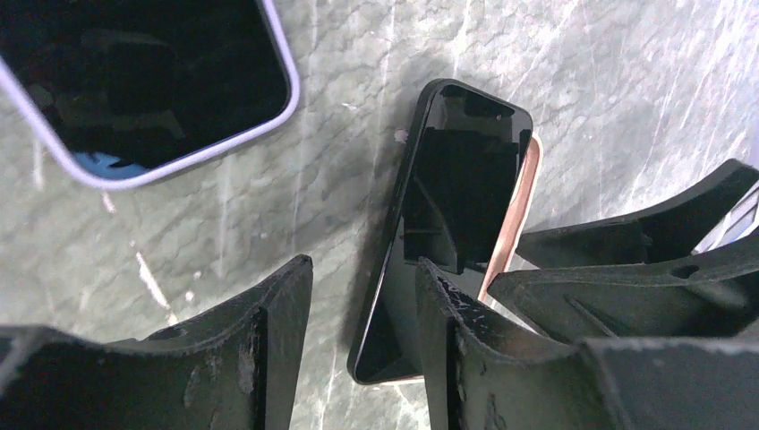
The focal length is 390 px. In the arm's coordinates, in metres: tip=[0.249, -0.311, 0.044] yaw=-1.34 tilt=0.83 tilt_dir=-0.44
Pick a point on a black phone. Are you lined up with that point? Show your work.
Black phone: pixel (470, 133)
Spot straight below the gripper: (326, 240)
Gap right in the image ≈ 0.062 m
Gap up in the image ≈ 0.046 m
Image right, in the arm's axes = (cos(yaw), sin(yaw)) = (cos(-1.34), sin(-1.34)) = (0.229, -0.973)
Image up, in the arm's axes = (-sin(yaw), cos(yaw)) = (0.973, 0.229)
Move = gap right × image right + gap up × image up = 0.062 × (0.229, -0.973) + 0.046 × (0.973, 0.229) = (0.059, -0.050) m
Target = tip + move = (0.249, -0.311) + (0.059, -0.050) = (0.308, -0.361) m
Length of the move = √(0.059² + (-0.050)²) = 0.077 m
Lined up (within 0.02 m)? 0.077 ≥ 0.02, so no
